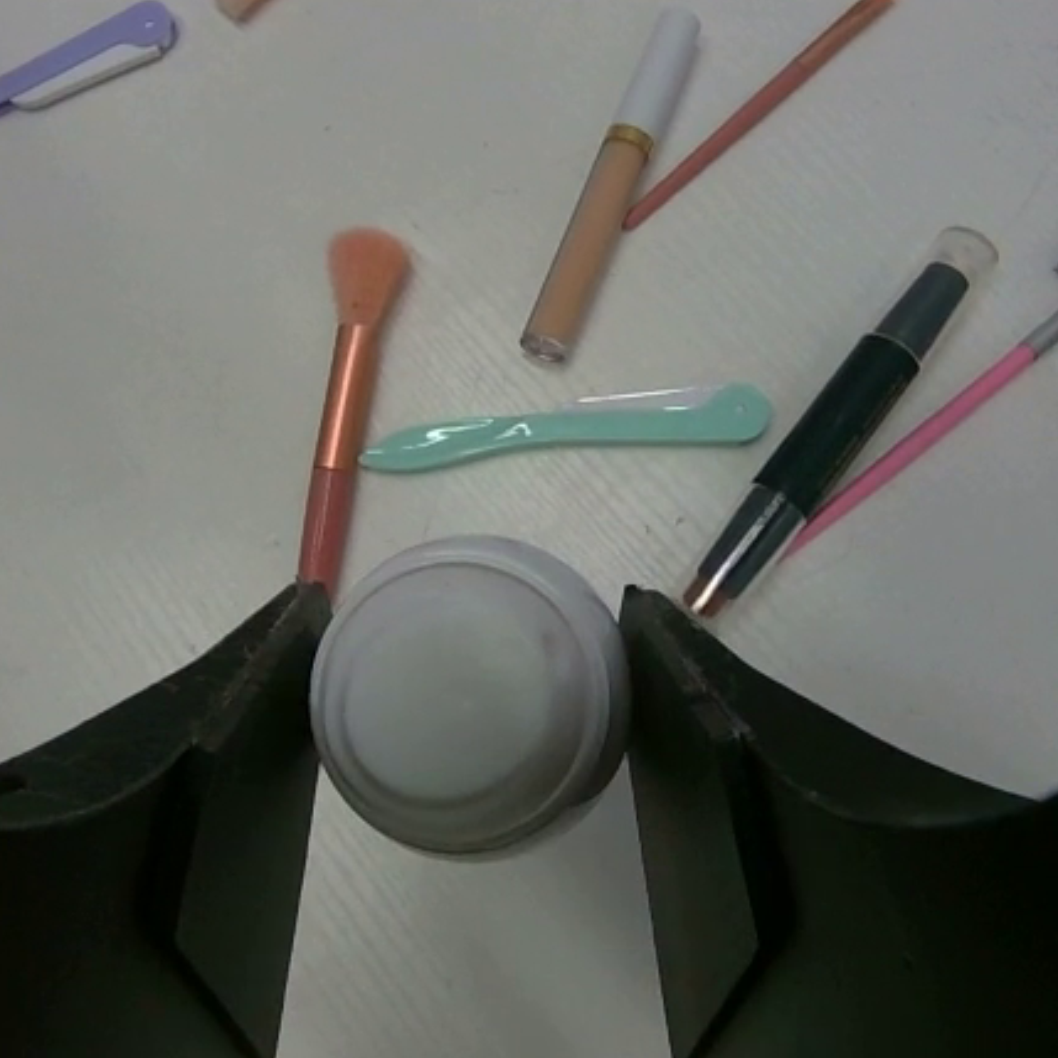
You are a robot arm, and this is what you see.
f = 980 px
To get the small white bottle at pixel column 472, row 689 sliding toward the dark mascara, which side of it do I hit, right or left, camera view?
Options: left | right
left
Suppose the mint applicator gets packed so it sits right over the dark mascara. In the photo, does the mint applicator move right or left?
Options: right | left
right
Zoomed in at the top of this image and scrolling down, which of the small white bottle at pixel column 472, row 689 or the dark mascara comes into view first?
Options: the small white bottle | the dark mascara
the dark mascara
